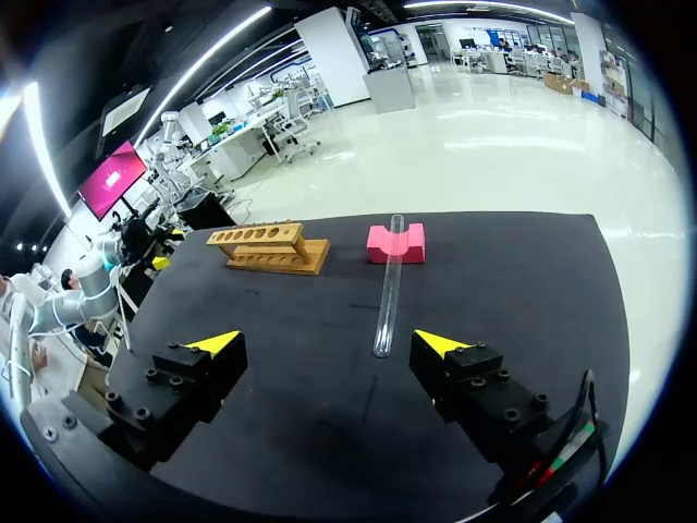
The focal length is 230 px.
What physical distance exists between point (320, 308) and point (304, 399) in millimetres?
132

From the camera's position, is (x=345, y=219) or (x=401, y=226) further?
(x=345, y=219)

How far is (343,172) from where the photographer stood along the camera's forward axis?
2.273m

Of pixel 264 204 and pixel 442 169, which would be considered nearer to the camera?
pixel 442 169

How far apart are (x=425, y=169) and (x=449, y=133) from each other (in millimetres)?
841

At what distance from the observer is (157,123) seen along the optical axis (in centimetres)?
394.4

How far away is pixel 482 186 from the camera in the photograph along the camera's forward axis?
4.739ft

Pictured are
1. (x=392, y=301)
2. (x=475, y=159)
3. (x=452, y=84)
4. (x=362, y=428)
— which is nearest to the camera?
(x=362, y=428)

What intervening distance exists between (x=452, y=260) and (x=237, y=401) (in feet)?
1.208

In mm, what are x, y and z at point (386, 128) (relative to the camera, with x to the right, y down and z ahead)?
(699, -1702, 2735)

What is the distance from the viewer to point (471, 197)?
142.1 centimetres

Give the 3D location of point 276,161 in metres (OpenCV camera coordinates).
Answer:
(-0.920, -1.450, 3.353)

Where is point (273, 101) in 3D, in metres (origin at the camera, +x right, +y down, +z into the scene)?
(-1.233, -3.097, 3.841)

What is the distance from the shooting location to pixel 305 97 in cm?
422.9

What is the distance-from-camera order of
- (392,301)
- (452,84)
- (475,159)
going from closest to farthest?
(392,301)
(475,159)
(452,84)

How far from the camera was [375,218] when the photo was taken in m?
0.409

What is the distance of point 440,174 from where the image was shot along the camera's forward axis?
5.577ft

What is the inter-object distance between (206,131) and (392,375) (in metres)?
7.362

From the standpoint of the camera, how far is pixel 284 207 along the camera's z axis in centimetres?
223.3

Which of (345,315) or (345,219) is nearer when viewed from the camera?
(345,315)

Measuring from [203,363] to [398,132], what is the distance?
3016mm

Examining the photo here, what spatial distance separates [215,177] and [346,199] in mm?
2972

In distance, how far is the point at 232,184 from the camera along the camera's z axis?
3523 mm
